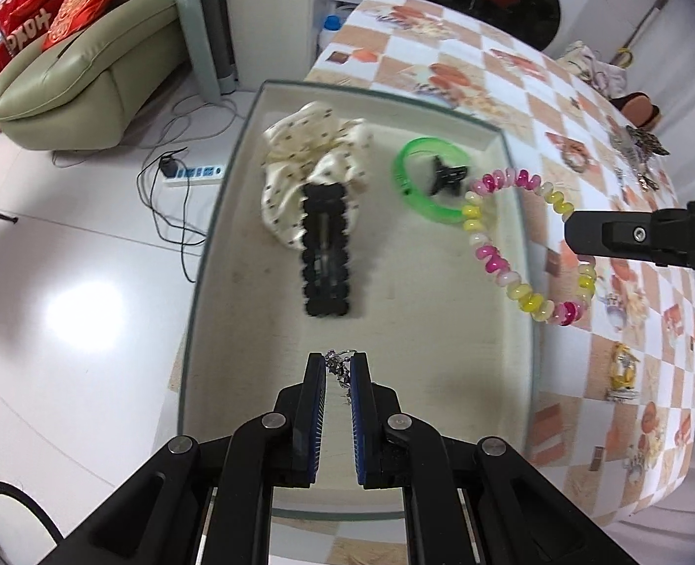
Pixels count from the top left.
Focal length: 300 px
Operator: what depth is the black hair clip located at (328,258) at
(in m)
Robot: 0.185
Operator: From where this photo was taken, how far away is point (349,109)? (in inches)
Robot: 8.9
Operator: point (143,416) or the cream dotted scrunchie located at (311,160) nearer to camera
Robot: cream dotted scrunchie located at (311,160)
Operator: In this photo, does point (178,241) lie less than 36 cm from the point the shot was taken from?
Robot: No
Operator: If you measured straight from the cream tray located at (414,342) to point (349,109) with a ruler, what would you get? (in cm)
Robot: 19.3
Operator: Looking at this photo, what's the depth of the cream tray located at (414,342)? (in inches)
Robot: 7.5
